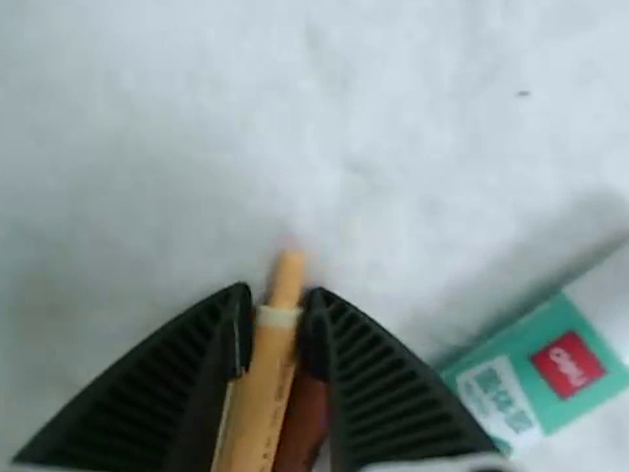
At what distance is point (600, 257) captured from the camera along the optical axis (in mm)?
134

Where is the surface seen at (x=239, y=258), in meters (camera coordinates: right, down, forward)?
(-0.018, 0.005, 0.138)

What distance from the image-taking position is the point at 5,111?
130 millimetres

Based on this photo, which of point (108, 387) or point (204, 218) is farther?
point (204, 218)

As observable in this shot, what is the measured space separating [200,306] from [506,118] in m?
0.074

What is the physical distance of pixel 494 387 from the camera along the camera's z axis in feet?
0.426

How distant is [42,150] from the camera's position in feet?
0.432

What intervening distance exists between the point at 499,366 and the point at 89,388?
0.084 metres

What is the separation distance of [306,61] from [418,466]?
81 millimetres

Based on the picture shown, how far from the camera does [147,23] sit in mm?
122

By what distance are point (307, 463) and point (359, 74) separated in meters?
0.087

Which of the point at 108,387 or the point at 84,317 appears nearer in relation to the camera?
the point at 108,387

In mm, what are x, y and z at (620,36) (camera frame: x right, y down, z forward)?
(60, -40, 119)

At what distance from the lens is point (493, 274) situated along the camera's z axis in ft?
0.442

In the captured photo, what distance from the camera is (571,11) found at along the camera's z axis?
118 mm

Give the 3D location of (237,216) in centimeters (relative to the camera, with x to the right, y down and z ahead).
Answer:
(-1.8, -0.4, 13.4)

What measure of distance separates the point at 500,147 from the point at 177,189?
0.233 ft

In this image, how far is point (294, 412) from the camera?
0.134 meters

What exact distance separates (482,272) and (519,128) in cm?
3.2

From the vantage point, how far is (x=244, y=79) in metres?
0.125
